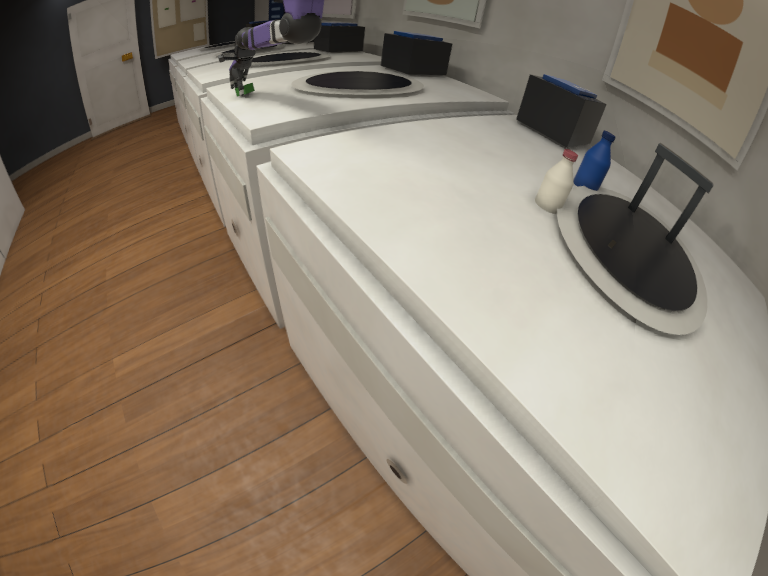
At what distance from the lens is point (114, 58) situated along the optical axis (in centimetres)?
240.7

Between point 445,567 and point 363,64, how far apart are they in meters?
2.512

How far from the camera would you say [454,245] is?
1.660 ft

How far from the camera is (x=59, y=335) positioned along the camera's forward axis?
3.711ft

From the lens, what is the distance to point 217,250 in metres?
1.682

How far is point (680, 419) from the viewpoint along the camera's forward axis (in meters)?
0.318

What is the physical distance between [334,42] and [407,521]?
2692mm

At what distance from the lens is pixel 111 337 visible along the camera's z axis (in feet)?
3.966

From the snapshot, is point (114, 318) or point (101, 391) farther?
point (114, 318)

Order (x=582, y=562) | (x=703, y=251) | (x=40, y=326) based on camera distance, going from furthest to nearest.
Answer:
(x=40, y=326) > (x=703, y=251) > (x=582, y=562)

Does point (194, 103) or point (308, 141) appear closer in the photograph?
point (308, 141)

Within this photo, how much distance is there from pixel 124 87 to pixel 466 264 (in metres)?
5.176

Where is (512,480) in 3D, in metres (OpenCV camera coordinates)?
(0.173, 0.260, 0.356)

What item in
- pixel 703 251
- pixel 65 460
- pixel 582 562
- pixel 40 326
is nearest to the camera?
pixel 582 562

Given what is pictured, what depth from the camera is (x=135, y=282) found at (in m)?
1.452

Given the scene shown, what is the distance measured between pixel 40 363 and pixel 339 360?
1803 mm

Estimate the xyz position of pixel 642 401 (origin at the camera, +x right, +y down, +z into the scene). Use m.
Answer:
(0.375, 0.165, 0.340)

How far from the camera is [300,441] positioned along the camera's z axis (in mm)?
1083

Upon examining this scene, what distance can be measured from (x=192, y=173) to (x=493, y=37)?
7.952 feet

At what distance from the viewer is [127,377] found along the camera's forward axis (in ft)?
3.616

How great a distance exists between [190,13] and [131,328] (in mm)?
4428

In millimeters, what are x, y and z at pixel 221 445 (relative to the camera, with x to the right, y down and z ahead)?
(-620, 601, 1016)
